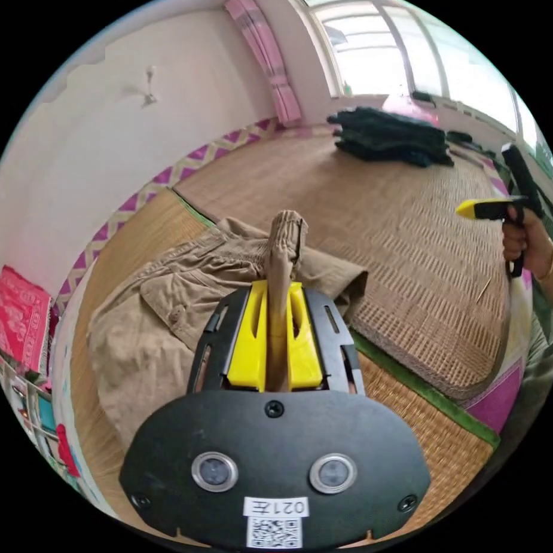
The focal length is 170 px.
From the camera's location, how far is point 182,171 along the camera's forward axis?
1.722 m

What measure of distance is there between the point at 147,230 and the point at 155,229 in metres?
0.166

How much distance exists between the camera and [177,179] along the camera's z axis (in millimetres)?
1732

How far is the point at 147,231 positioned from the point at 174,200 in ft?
1.305

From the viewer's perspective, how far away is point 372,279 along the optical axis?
356 millimetres

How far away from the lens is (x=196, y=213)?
34.10 inches

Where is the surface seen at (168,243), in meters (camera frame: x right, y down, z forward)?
(-0.553, -0.173, 0.753)

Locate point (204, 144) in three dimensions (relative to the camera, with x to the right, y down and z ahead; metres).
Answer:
(-0.954, -1.722, 1.704)

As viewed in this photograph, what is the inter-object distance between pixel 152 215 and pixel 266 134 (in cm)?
207.9

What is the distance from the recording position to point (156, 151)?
1390 millimetres

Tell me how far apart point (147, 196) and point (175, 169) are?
477mm

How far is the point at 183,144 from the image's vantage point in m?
1.548

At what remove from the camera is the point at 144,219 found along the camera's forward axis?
4.003 feet

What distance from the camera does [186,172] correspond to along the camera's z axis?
1761 millimetres

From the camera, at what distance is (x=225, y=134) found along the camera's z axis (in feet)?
5.814

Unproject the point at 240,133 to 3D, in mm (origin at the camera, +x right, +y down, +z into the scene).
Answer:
(-520, -2037, 1864)

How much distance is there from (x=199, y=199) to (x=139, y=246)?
1.660 ft
